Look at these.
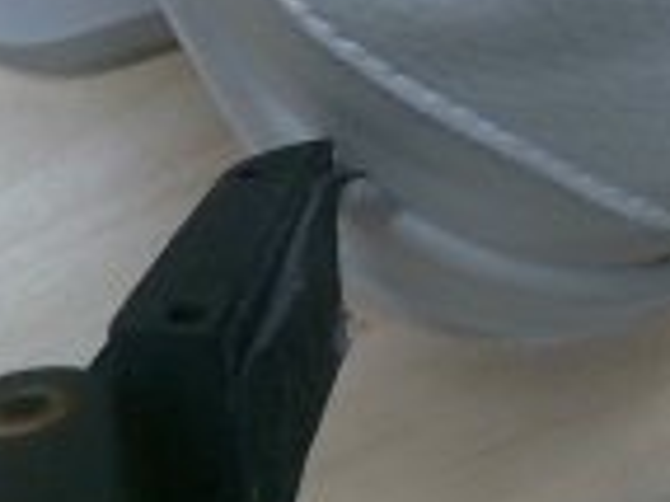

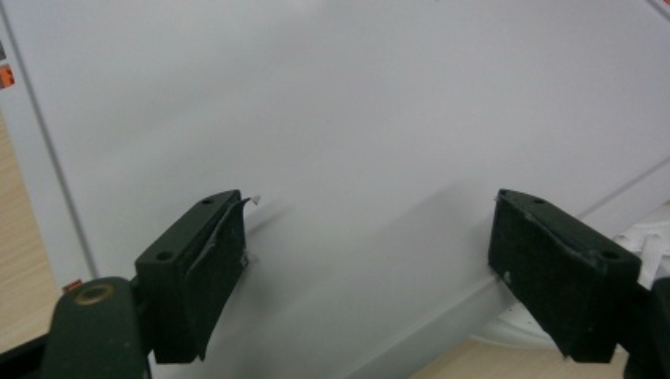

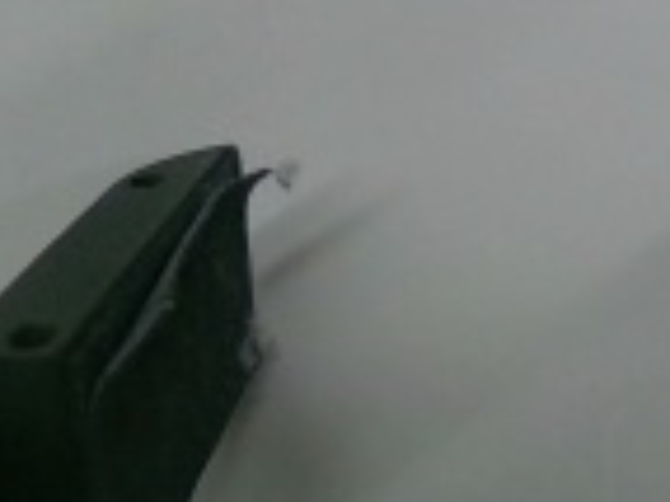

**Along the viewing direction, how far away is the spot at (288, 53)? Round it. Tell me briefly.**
Looks like 16 cm.

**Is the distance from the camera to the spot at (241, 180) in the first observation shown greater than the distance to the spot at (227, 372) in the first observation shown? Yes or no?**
Yes

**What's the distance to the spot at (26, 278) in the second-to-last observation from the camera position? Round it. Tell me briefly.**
Approximately 25 cm.

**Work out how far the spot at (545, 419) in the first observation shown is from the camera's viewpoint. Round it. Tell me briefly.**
That's 16 cm.

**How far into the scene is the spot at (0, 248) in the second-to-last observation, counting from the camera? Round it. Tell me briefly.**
Maybe 26 cm.

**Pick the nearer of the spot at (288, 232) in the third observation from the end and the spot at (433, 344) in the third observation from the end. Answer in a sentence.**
It looks like the spot at (288, 232) in the third observation from the end is nearer.

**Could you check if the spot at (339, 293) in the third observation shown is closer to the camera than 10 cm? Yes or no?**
No

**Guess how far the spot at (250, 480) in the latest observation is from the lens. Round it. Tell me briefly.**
It's about 12 cm away.

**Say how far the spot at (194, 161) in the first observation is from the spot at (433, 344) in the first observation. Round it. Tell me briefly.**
It's about 5 cm.

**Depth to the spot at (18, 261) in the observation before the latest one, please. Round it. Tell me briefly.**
Roughly 26 cm.

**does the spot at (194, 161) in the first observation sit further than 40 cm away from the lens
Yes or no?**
No

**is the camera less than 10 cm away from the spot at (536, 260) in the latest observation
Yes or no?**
No

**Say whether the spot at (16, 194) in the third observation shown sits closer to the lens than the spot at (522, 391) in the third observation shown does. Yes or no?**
No

